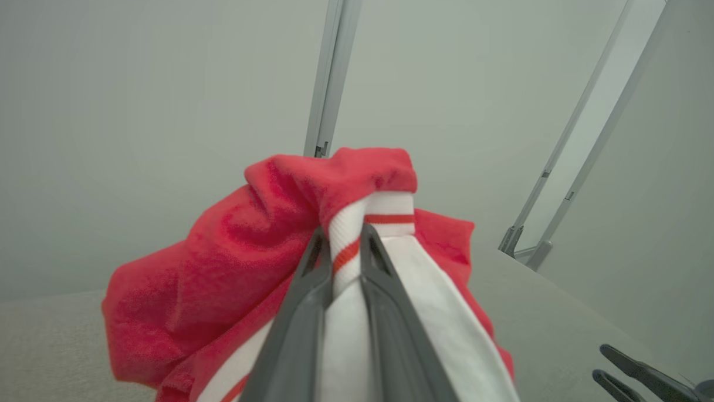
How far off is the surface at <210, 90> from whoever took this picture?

49.7 centimeters

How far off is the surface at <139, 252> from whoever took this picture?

57.2 centimeters

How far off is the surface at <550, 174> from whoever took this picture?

120.1 centimeters

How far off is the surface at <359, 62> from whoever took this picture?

61.5 centimeters

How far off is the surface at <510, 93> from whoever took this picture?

88.8 centimeters

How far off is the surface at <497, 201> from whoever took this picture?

114.6 centimeters

